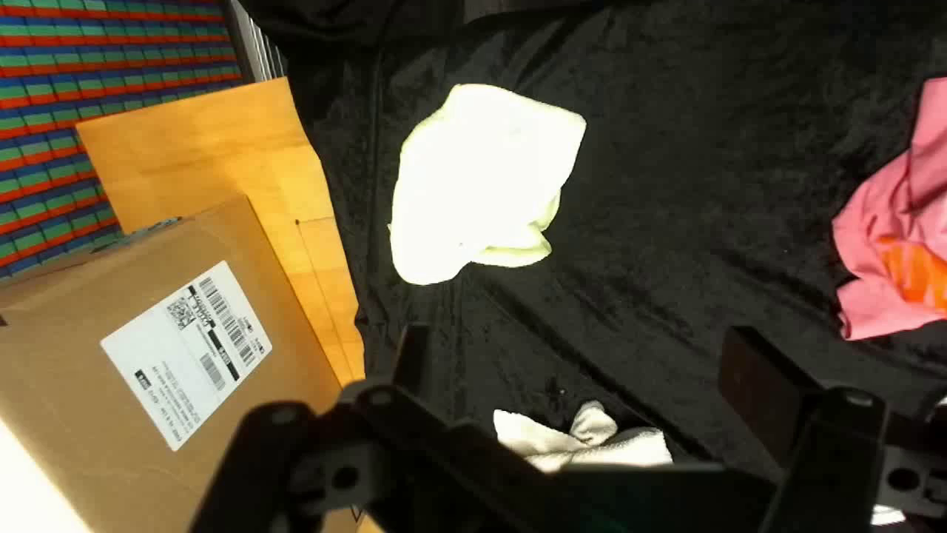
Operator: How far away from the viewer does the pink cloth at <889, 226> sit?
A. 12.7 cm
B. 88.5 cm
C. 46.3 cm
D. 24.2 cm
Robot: C
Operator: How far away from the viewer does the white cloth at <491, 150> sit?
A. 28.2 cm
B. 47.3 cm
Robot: B
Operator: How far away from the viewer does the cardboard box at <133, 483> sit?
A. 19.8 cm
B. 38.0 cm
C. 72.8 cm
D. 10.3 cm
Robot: B
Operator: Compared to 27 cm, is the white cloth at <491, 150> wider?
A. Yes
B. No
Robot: B
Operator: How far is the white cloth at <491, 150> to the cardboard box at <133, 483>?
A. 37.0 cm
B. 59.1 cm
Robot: A
